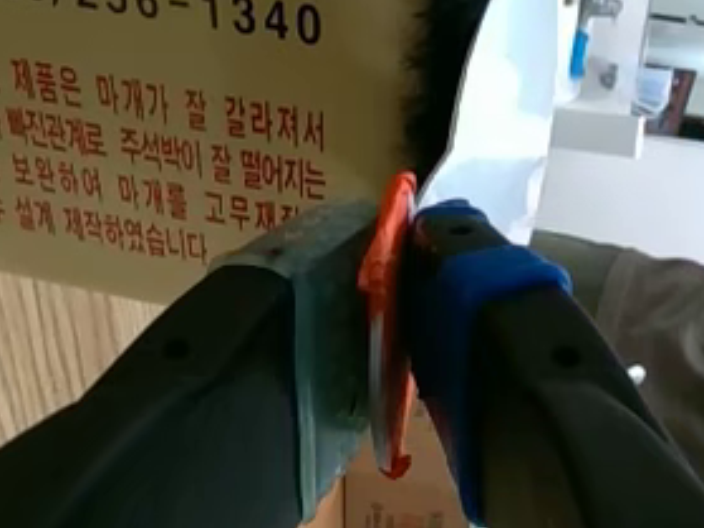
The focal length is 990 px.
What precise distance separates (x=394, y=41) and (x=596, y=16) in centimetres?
247.3

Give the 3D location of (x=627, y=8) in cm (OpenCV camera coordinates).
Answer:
(70.4, -65.5, 244.0)

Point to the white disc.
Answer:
(500, 102)

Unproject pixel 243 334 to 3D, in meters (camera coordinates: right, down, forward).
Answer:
(-0.009, 0.006, 0.085)

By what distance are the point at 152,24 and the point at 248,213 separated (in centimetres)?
3.4

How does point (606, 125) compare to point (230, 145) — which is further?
point (606, 125)

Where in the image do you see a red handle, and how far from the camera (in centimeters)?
(389,342), 10.7 centimeters

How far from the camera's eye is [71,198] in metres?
0.18

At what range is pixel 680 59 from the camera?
8.688ft

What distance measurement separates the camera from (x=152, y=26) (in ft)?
0.50

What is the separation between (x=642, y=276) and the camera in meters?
1.07

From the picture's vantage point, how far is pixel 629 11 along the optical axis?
2.44 meters

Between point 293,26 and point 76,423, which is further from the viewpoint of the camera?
point 293,26

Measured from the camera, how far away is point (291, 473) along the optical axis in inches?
3.93

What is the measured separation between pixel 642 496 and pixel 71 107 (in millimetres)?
126

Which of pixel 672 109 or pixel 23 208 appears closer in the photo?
pixel 23 208

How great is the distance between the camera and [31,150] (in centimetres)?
17.7

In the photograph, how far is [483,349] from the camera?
91 millimetres
